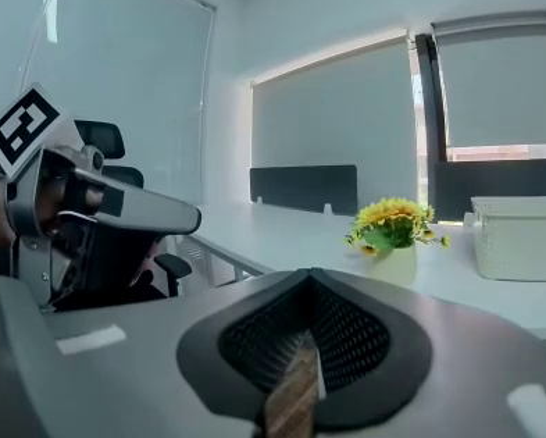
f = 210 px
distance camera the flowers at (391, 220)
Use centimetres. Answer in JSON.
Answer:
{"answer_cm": 36.6}
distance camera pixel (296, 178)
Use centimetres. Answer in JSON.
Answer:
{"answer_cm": 114.5}
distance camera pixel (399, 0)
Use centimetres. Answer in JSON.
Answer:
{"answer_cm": 54.1}
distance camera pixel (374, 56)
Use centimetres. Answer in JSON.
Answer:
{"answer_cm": 81.7}
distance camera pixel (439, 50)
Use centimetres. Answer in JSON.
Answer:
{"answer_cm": 61.0}
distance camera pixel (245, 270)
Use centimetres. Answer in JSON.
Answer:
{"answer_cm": 61.6}
